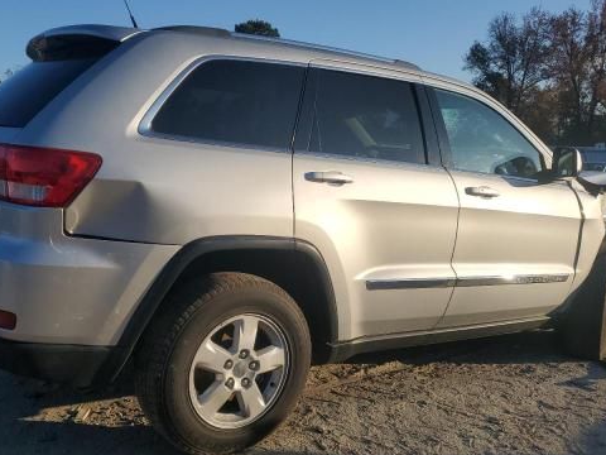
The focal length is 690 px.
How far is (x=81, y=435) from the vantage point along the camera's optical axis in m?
3.43

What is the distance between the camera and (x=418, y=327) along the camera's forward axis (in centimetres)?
402

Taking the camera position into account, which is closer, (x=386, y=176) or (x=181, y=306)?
(x=181, y=306)

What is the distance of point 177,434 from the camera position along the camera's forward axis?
3.06 meters

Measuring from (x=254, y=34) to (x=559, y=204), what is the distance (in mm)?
2361

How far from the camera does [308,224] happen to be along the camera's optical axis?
331 centimetres

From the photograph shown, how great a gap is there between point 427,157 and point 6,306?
8.01 feet

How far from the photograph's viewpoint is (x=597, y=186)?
5172 mm

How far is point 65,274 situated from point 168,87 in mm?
969

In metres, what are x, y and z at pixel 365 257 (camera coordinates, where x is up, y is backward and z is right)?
(-0.15, -3.59, 0.32)

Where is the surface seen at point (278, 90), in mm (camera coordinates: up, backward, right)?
(689, -3504, -125)

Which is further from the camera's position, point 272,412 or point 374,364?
point 374,364

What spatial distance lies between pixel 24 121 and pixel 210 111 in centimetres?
82

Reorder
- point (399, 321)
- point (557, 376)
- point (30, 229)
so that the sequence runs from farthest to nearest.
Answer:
point (557, 376) > point (399, 321) > point (30, 229)

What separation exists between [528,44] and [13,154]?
183ft

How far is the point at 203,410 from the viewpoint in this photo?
3126 mm

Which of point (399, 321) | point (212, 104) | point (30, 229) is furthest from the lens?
point (399, 321)

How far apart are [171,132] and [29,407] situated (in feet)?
5.92

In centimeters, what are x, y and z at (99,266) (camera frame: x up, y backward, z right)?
(-16, -279, -83)

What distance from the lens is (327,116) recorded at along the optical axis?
365 centimetres

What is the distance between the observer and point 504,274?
14.2 feet

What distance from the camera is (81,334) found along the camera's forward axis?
2.83 meters

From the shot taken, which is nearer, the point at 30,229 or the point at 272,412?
the point at 30,229
